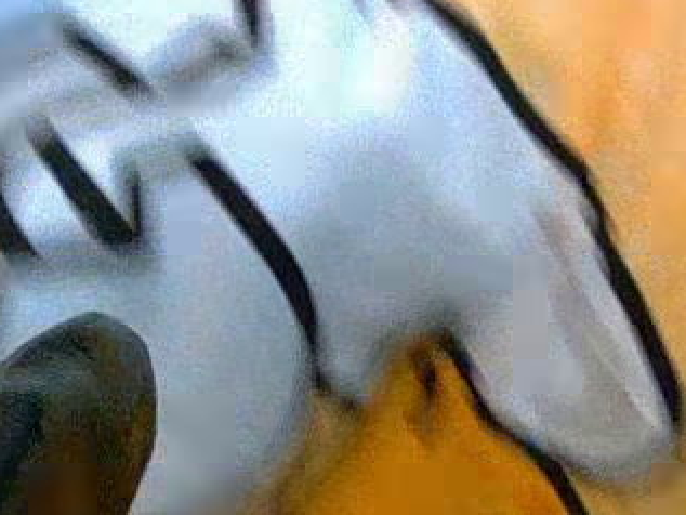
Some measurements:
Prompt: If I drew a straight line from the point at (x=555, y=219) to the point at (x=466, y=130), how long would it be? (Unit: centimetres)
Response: Roughly 3.4 centimetres.

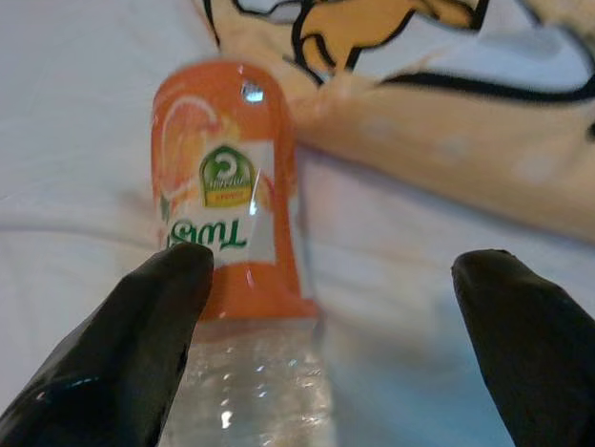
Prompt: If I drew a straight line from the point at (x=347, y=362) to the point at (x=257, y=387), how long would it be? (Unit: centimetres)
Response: Roughly 3.4 centimetres.

